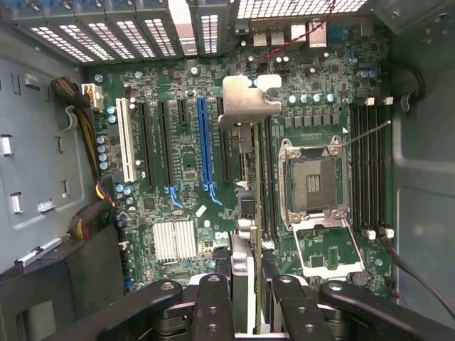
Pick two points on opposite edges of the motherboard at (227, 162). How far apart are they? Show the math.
Physical span ≈ 31.6 cm
Endpoints: (100, 166), (390, 159)
Span in pixels = √((390 − 100)² + (166 − 159)²) = 290 px
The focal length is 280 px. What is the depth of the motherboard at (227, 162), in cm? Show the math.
Distance from the camera = focal length × physical span / span in pixels = 280 × 31.6 / 290 = 30.5 cm
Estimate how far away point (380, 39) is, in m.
0.298
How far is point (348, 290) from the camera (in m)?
0.100
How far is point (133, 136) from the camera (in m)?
0.297
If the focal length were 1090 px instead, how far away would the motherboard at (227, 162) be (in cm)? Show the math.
Distance from the camera = focal length × physical span / span in pixels = 1090 × 31.6 / 290 = 118.8 cm
